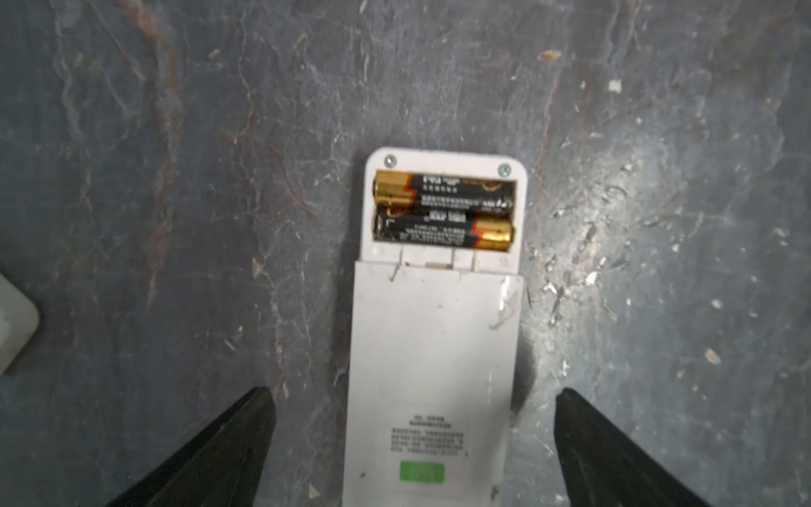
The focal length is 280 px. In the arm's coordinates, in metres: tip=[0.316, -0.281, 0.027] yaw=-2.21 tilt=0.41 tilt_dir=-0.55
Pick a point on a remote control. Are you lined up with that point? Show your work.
Remote control: pixel (434, 351)
Going straight down, the gripper lands at: (408, 408)
Offset right in the image ≈ 0.009 m
Offset up in the image ≈ 0.018 m
Image right, in the arm's axes = (cos(yaw), sin(yaw)) = (cos(-2.21), sin(-2.21)) = (-0.597, -0.803)
Image up, in the arm's axes = (-sin(yaw), cos(yaw)) = (0.803, -0.597)
Move = offset right * image right + offset up * image up = 0.009 * (-0.597, -0.803) + 0.018 * (0.803, -0.597) = (0.009, -0.018) m
New position = tip + move = (0.316, -0.281) + (0.009, -0.018) = (0.325, -0.299) m
Distance to move = sqrt(0.009^2 + (-0.018)^2) = 0.02012 m
Lined up (within 0.02 m)? 0.02012 >= 0.02, so no
